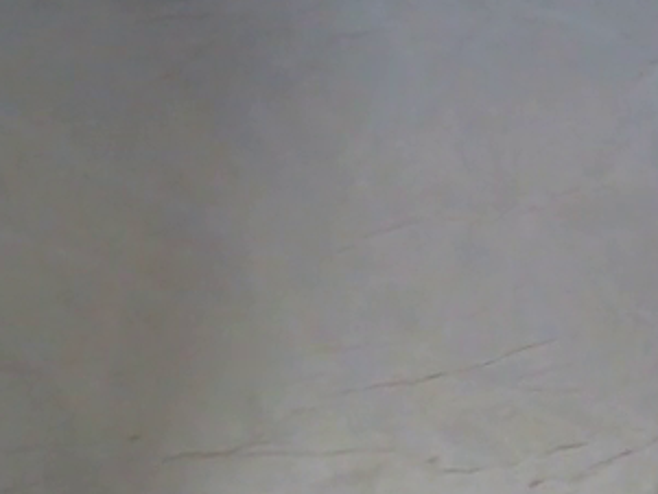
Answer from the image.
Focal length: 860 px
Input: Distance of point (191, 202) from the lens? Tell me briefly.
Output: In this image, the depth of point (191, 202) is roughly 187 millimeters.
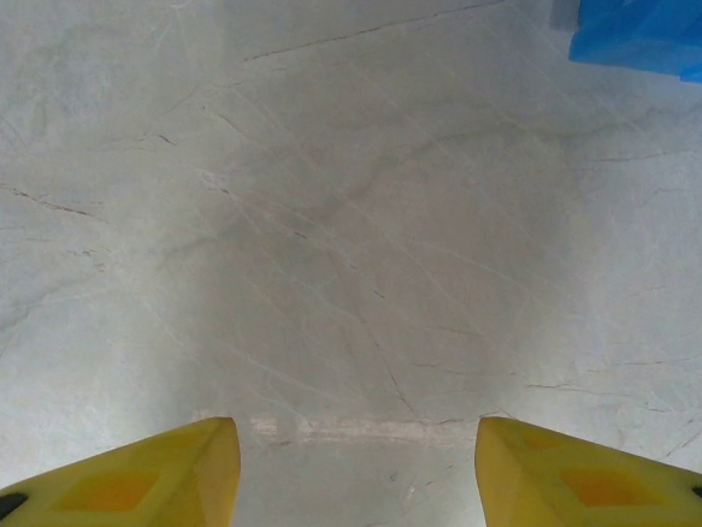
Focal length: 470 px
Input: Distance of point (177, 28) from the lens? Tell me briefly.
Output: In this image, the depth of point (177, 28) is roughly 164 millimeters.
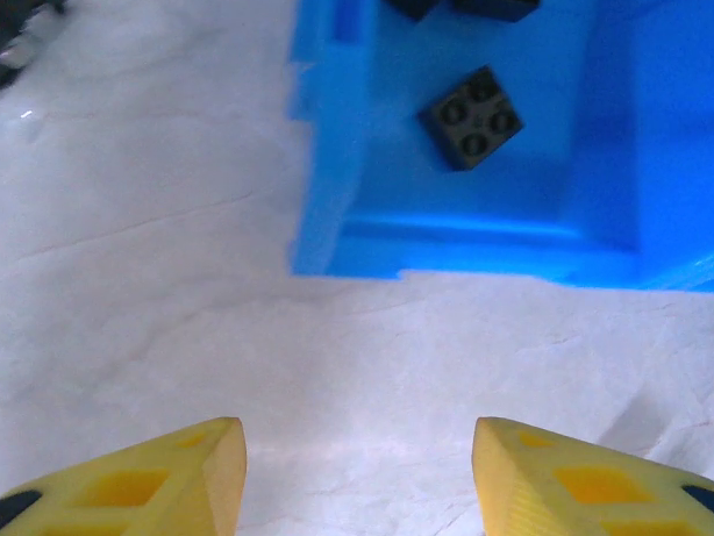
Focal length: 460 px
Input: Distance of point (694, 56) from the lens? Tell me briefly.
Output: In this image, the depth of point (694, 56) is roughly 165 millimeters.
